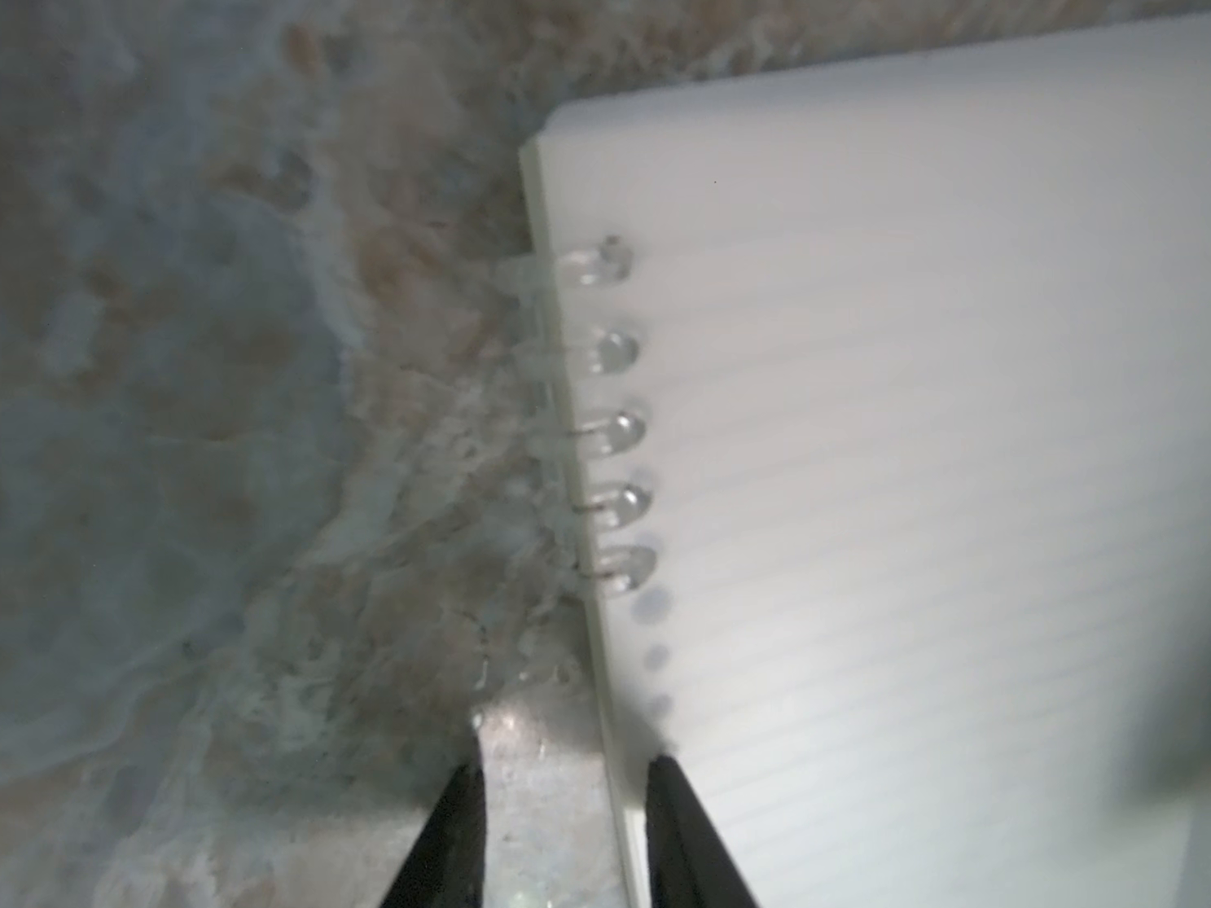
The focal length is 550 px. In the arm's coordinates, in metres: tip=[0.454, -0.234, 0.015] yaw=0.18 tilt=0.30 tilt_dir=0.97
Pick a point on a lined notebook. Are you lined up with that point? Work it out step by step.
Lined notebook: pixel (946, 313)
Spot straight below the gripper: (558, 743)
Offset right in the image ≈ 0.060 m
Offset up in the image ≈ 0.072 m
Image right, in the arm's axes = (cos(yaw), sin(yaw)) = (cos(0.18), sin(0.18)) = (0.984, 0.179)
Image up, in the arm's axes = (-sin(yaw), cos(yaw)) = (-0.179, 0.984)
Move = offset right × image right + offset up × image up = 0.060 × (0.984, 0.179) + 0.072 × (-0.179, 0.984) = (0.046, 0.082) m
Target = tip + move = (0.454, -0.234) + (0.046, 0.082) = (0.500, -0.152) m
Distance to move = √(0.046² + 0.082²) = 0.094 m
Lined up (within 0.02 m)? 0.094 ≥ 0.02, so no
